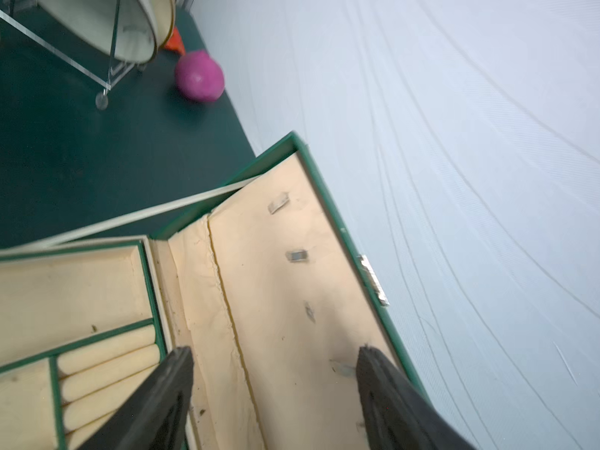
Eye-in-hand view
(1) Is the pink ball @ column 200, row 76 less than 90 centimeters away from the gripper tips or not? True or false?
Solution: True.
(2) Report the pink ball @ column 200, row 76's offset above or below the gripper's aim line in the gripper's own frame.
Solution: Up 9.8 centimeters.
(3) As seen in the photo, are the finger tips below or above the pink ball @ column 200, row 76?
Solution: Below.
